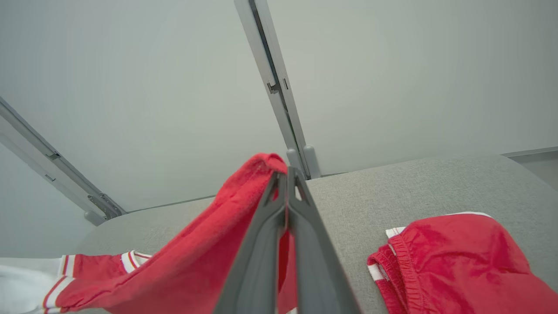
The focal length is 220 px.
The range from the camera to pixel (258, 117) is 77.0cm.
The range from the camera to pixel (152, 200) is 108.2cm.
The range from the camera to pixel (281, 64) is 65.3cm.
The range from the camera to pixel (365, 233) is 34.9cm.
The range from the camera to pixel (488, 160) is 40.7cm.
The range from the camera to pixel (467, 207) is 33.7cm.
